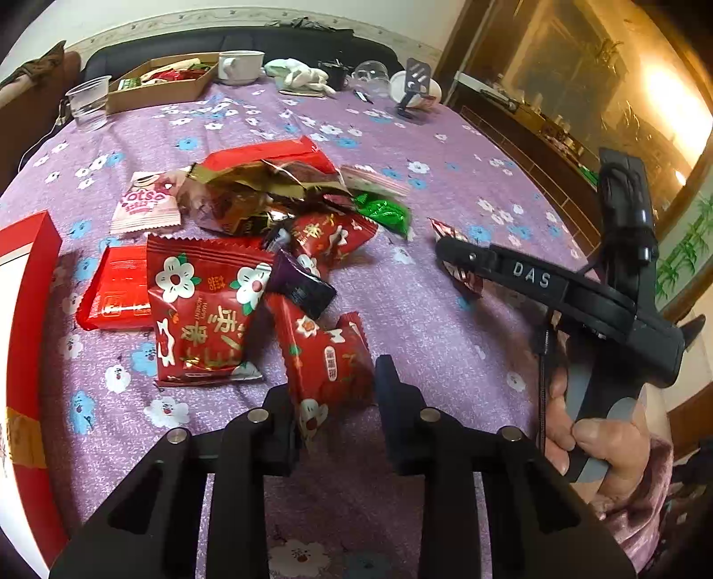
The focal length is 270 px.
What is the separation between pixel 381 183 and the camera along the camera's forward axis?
0.194m

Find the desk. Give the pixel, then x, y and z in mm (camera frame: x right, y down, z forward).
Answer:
(446, 147), at (172, -240, 386)

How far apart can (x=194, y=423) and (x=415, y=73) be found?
0.580 metres

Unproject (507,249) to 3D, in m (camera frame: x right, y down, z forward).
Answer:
(0.080, -0.021, 0.115)

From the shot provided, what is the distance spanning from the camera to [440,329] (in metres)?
0.167

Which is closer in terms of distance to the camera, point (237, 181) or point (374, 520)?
point (374, 520)

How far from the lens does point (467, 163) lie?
370 mm

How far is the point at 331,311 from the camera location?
15.5cm

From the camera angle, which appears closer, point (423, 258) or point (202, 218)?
point (202, 218)

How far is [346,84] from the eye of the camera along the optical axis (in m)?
0.467

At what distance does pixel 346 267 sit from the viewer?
0.178 meters

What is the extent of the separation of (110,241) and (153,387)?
0.373 feet

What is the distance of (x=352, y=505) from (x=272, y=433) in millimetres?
63

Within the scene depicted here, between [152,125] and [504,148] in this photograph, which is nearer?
[152,125]

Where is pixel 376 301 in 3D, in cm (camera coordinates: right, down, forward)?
(2.1, 0.5, 16.8)

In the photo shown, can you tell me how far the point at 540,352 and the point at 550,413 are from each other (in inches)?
1.59

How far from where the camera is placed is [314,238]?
0.150 meters

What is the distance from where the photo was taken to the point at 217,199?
129 mm
